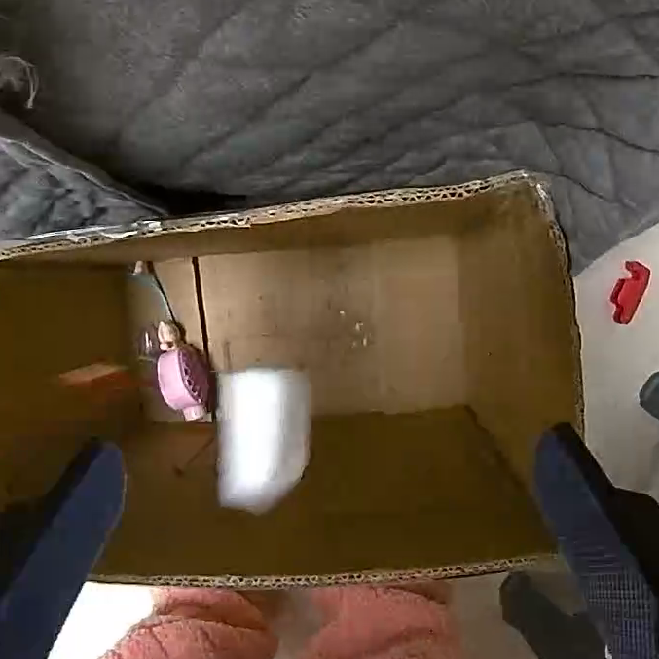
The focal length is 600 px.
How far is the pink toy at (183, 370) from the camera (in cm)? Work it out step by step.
Physical size ≈ 10.1 cm
Endpoints: (179, 326), (189, 420)
Size in the image = √((189 − 179)² + (420 − 326)²) = 95 px
Distance = focal length × physical size / size in the image = 600 × 10.1 / 95 = 63.8 cm
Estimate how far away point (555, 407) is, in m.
0.28
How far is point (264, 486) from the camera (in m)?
0.44
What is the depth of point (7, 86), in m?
0.16
